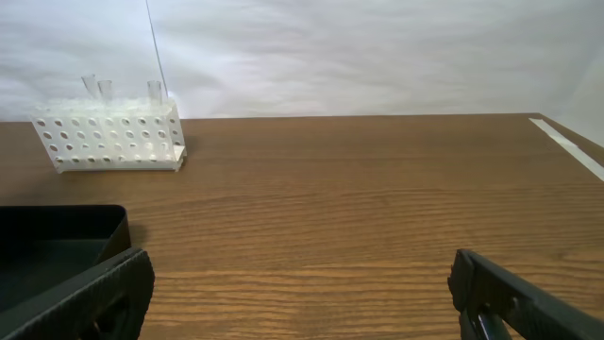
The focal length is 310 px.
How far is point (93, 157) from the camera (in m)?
0.446
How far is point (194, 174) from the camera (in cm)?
45.1
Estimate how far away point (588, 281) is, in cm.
29.7
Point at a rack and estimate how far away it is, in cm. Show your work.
Position in the image: (109, 137)
Edge pixels: (33, 124), (179, 122)
Size in pixels = sqrt((179 - 33)^2 + (124 - 122)^2) = 146 px
Physical size ≈ 19.1 cm
Distance = focal length * physical size / size in pixels = 310 * 19.1 / 146 = 40.6 cm
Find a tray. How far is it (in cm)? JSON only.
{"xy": [47, 250], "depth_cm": 32.3}
